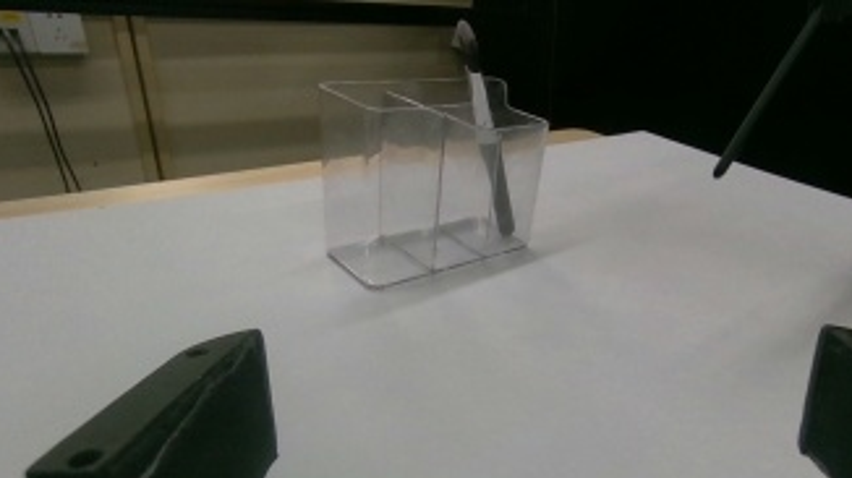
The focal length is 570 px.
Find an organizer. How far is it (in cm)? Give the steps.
Location: (429, 178)
Edges: (324, 189), (548, 123)
Size in pixels = √((548 - 324)² + (189 - 123)²) = 234 px
Real size ≈ 13.8 cm
Distance from the camera = focal length × real size / size in pixels = 570 × 13.8 / 234 = 33.6 cm
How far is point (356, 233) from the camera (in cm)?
31.5
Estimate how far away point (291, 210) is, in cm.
40.3
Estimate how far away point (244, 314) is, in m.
0.29
